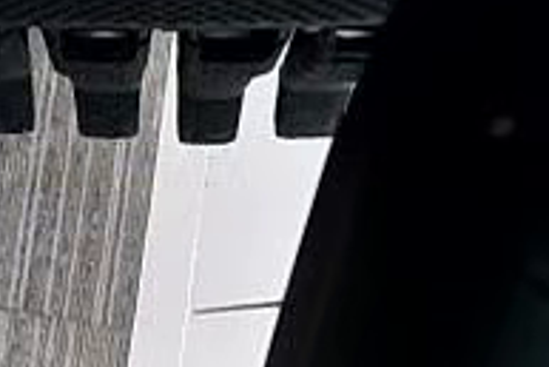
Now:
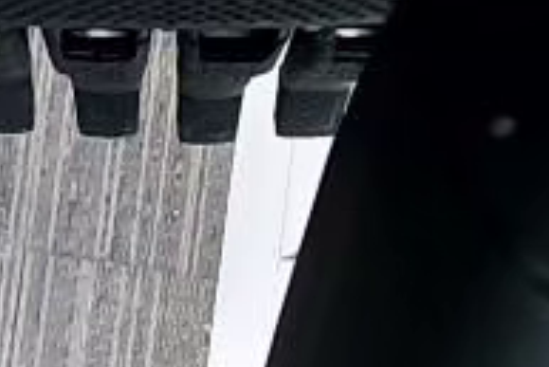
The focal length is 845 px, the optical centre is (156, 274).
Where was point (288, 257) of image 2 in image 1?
[203, 306]
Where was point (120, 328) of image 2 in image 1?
out of view
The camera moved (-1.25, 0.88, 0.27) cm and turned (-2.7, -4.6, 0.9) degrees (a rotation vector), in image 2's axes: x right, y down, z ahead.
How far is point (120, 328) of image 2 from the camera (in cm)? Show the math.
In image 1: out of view, so can't triangulate
Estimated depth ≈ 61.3 cm
